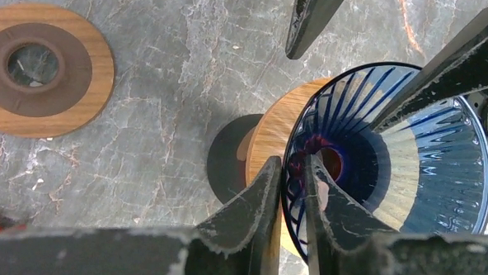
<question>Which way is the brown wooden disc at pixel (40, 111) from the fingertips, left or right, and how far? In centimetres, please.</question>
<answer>left: 18.3</answer>
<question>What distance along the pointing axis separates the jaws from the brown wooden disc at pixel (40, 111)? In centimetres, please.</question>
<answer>8.7</answer>
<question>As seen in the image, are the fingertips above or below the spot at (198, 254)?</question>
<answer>above</answer>
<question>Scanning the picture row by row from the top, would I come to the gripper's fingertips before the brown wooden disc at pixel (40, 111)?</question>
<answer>no</answer>
